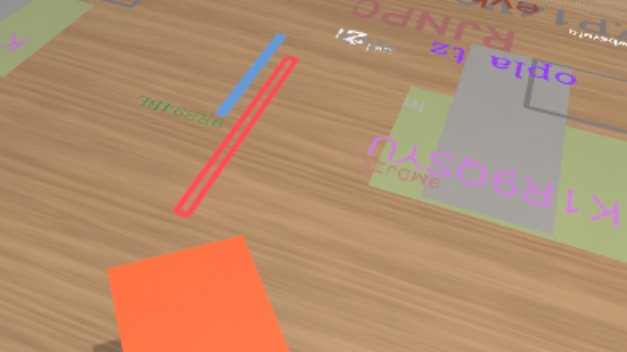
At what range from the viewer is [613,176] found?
0.245m

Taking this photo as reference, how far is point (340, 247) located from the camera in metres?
0.209

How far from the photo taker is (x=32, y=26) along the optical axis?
0.295m

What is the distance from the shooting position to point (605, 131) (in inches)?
10.43

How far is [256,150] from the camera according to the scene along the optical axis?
0.241m

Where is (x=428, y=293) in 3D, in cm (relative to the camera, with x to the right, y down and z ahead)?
(3.7, 3.9, 19.7)

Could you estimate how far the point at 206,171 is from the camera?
231mm

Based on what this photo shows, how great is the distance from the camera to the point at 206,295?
5.53 inches

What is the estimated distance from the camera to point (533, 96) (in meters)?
0.280

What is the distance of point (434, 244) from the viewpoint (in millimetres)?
213
